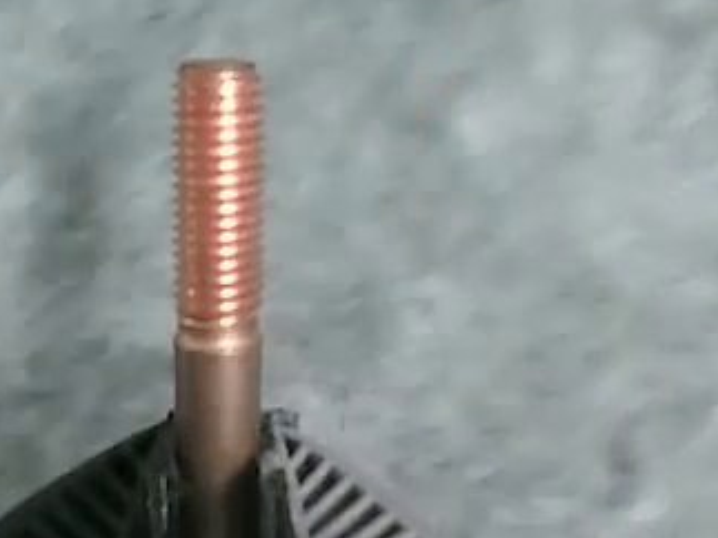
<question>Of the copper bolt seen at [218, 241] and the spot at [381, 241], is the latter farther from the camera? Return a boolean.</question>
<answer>True</answer>
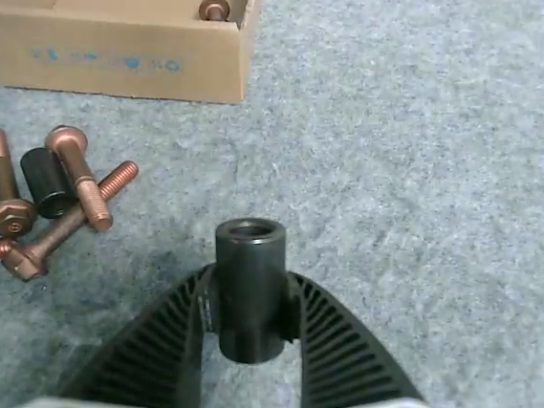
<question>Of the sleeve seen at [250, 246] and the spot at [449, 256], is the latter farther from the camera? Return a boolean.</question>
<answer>True</answer>
